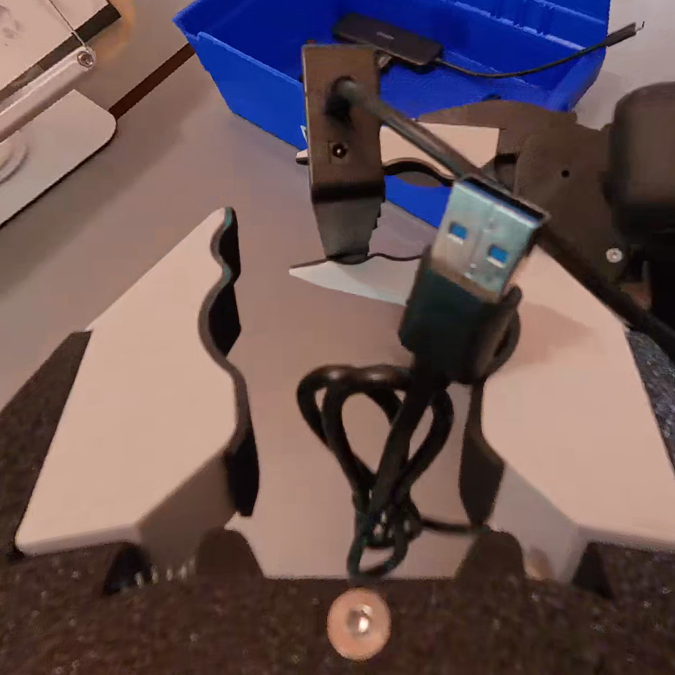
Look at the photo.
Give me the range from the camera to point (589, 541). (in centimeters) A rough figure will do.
6 cm
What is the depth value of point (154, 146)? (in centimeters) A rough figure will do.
49 cm
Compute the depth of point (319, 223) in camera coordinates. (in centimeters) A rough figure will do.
17 cm
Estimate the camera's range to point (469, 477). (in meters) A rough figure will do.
0.08 m
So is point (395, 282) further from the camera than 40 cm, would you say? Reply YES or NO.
NO
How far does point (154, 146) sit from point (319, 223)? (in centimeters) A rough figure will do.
39 cm
